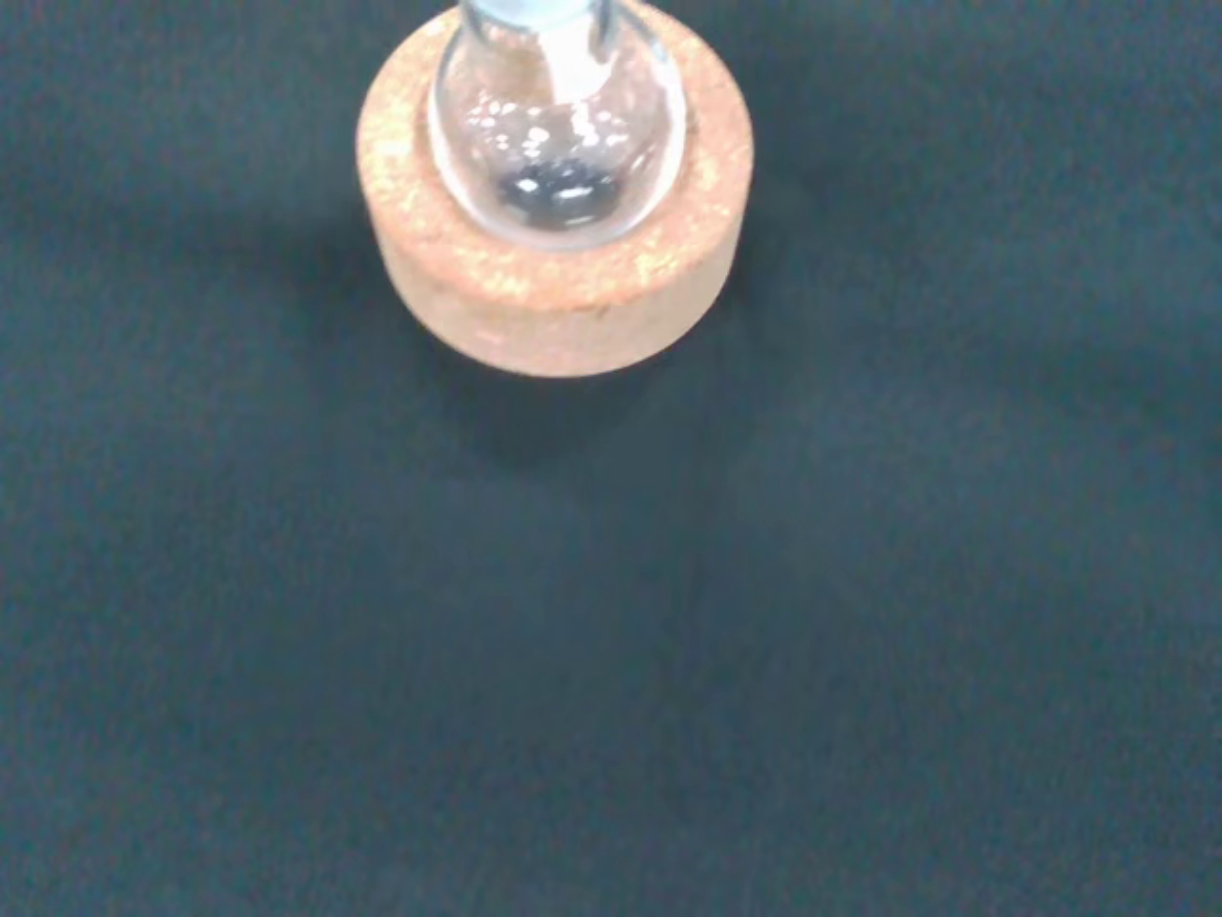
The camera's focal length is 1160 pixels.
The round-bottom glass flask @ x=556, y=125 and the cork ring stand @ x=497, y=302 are 0.033 metres apart.
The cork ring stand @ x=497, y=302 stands 0.032 metres high.
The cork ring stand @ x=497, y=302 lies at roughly 0.209 metres from the camera.
